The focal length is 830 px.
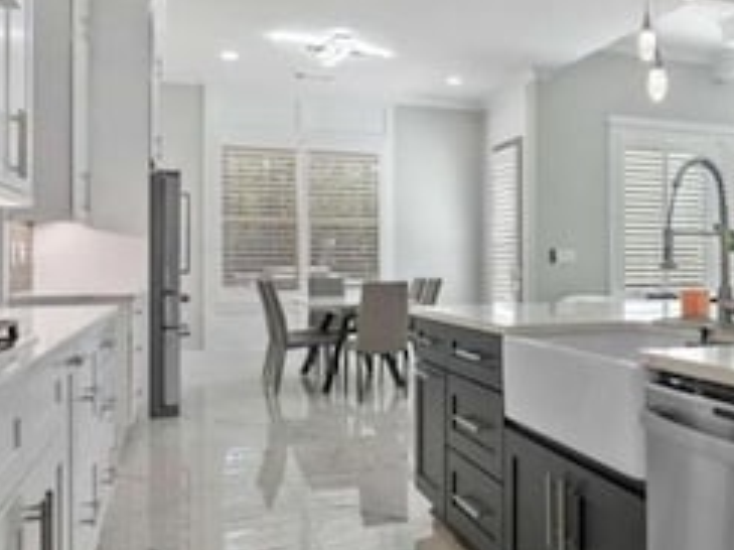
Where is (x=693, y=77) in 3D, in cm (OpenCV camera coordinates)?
(306, -188, 730)

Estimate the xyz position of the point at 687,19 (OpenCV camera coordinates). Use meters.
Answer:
(2.45, -1.97, 5.95)

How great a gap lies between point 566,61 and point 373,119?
248cm

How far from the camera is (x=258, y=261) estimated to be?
8583mm

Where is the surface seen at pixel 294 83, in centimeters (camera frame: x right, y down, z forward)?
(-59, -184, 833)

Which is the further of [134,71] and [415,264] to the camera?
[415,264]

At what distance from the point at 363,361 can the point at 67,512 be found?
16.3 ft

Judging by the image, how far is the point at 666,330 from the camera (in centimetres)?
241

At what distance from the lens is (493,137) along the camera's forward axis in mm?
8448

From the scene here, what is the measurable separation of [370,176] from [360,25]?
2676 millimetres

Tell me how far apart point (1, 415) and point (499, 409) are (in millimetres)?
1369

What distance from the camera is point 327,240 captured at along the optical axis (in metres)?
8.69

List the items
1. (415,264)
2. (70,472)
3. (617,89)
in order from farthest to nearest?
1. (415,264)
2. (617,89)
3. (70,472)

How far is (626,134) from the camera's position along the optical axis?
23.8 feet

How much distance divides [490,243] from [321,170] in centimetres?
185

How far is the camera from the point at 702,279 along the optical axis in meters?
7.60

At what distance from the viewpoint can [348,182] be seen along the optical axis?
875cm

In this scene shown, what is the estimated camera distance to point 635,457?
1.69 metres

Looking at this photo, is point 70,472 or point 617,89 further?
point 617,89

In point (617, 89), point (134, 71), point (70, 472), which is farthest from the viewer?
point (617, 89)

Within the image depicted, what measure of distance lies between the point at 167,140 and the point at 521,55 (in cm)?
353

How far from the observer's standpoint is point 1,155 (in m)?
2.91
